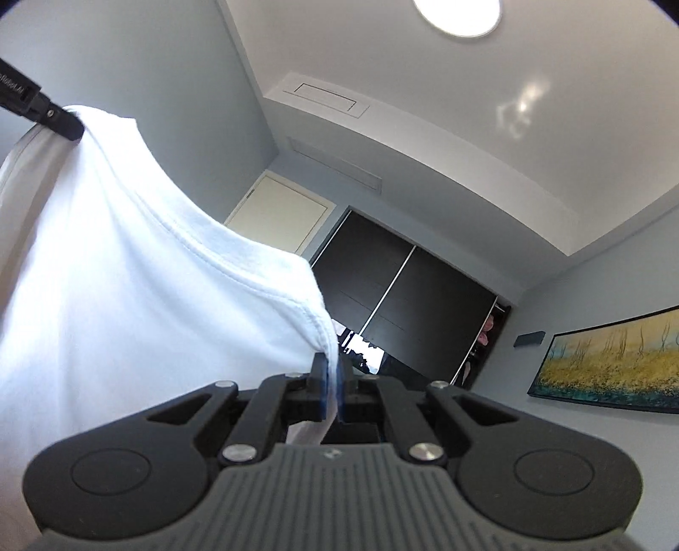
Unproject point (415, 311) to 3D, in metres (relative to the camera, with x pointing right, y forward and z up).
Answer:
(0.676, 2.677, -0.223)

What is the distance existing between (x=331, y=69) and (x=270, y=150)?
114.4cm

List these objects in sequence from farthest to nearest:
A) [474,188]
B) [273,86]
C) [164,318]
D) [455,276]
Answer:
1. [455,276]
2. [273,86]
3. [474,188]
4. [164,318]

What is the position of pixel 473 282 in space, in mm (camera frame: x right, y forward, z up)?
(1228, 2677, 25)

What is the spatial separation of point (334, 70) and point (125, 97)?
4.907 feet

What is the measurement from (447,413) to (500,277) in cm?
294.1

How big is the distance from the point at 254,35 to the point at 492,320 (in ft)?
10.071

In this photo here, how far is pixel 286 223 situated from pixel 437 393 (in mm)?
2933

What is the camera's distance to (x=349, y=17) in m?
1.441

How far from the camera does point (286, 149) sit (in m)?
2.968

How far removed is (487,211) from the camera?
2.006m

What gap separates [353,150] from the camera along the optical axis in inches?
92.65

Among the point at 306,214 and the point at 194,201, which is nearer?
the point at 194,201

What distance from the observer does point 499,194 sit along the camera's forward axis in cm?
188.3

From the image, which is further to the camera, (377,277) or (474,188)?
(377,277)

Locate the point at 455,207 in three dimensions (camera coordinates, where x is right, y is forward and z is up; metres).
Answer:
(0.889, 2.223, 0.590)

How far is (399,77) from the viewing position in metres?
1.768

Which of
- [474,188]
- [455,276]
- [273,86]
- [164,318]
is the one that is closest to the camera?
[164,318]

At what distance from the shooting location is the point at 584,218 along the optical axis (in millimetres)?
1687

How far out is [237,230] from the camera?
9.624ft

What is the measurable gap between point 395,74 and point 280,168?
5.344 ft

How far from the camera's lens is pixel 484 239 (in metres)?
2.329

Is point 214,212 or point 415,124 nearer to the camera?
point 415,124
